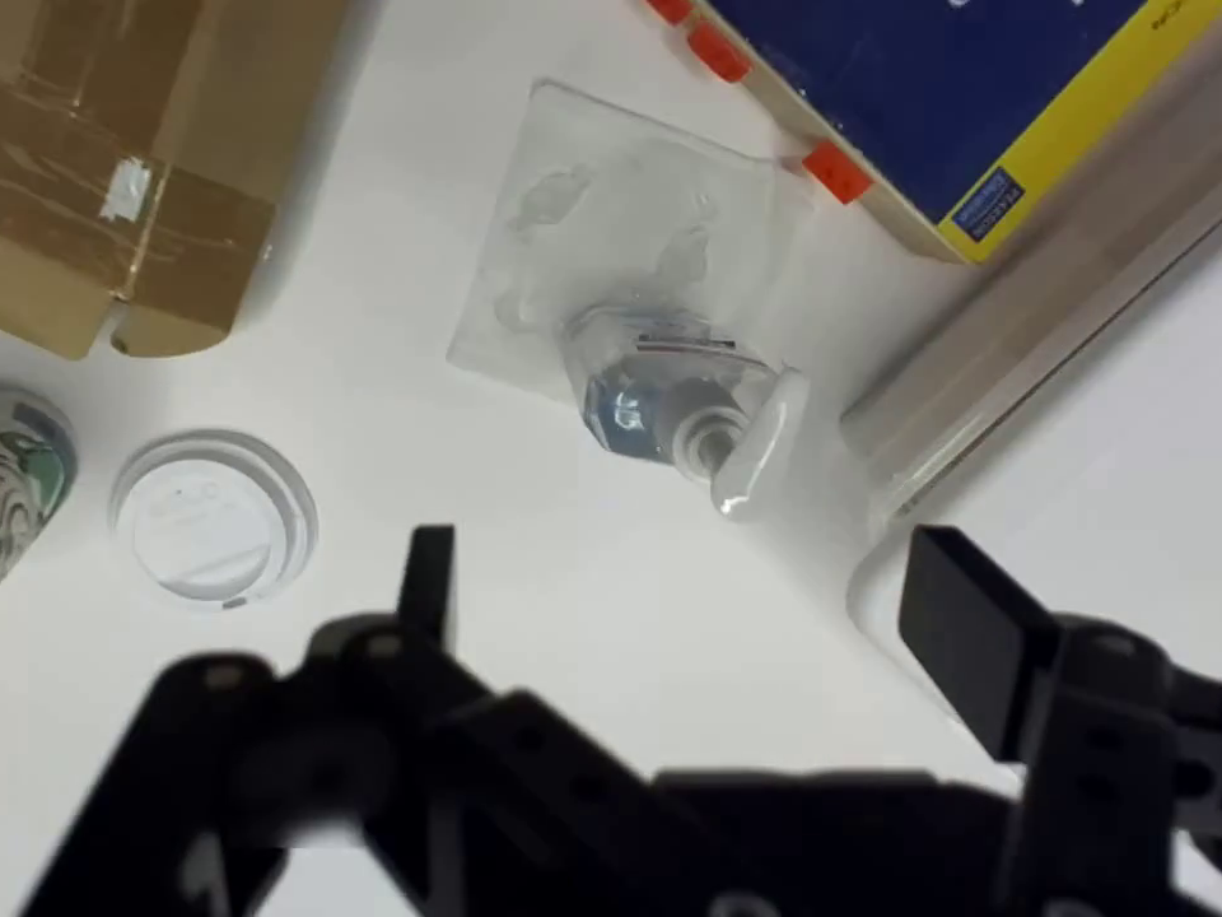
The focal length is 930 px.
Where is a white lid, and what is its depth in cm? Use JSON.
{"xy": [210, 498], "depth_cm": 41.2}
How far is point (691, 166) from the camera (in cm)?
38.2
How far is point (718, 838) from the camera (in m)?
0.079
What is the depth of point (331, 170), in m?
0.380
